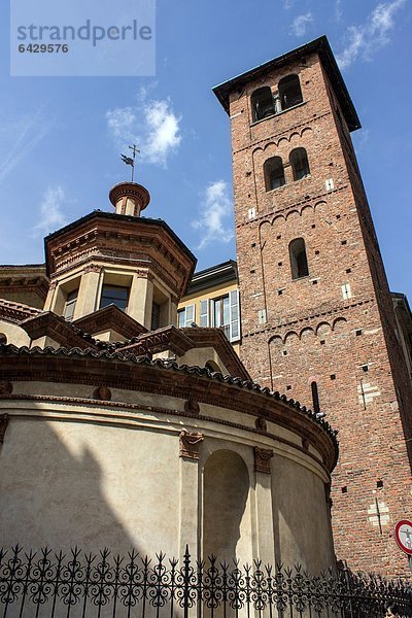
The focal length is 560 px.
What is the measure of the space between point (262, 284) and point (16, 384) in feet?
50.5

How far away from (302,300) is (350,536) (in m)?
9.15

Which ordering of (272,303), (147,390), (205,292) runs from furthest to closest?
(205,292)
(272,303)
(147,390)

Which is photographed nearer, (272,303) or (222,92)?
(272,303)

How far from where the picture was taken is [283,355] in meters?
21.7

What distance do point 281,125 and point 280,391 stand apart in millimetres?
14211

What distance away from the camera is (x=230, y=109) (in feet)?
102

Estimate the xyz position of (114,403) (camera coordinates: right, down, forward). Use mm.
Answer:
(-1581, 1634, 9734)

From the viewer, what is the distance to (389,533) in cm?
1625

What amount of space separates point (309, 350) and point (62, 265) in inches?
381

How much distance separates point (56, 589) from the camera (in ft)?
22.1

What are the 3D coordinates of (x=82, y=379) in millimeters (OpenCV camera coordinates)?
(-2155, 1235, 9828)

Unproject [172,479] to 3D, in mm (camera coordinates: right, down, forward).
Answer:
(-566, 2882, 9492)

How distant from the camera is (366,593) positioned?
9.14m

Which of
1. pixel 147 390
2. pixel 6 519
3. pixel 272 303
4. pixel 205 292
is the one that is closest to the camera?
pixel 6 519

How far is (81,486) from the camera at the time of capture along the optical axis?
29.4 ft

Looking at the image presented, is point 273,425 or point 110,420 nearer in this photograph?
point 110,420

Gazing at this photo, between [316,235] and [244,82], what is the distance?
41.2ft

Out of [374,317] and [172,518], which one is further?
[374,317]

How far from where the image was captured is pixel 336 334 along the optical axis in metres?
20.8

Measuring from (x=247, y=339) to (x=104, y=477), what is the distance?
47.3 feet

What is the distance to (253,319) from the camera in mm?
23266

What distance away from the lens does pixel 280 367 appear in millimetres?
21547
